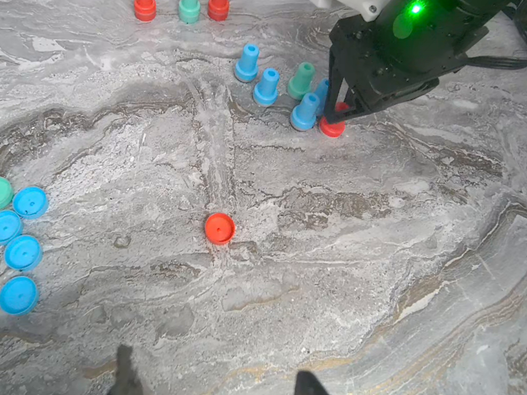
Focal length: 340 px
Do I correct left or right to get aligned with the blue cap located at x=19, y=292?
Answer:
left
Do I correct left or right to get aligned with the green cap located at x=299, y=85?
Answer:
right
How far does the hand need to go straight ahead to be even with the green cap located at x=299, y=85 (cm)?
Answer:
32.1 centimetres
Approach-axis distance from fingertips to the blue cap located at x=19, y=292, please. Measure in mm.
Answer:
138 millimetres
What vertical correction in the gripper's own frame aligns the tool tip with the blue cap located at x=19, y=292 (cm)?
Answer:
down 8.9 centimetres
